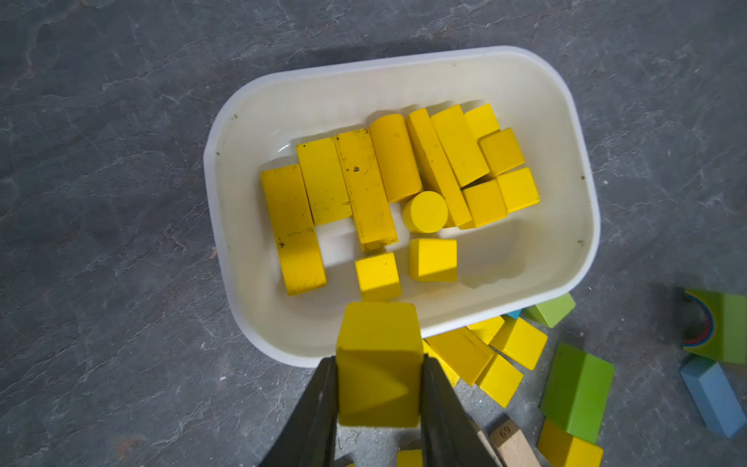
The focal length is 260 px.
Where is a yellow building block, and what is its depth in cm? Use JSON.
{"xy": [387, 130], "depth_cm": 20.0}
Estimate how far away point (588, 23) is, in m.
0.27
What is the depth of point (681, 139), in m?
0.28
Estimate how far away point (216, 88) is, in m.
0.21
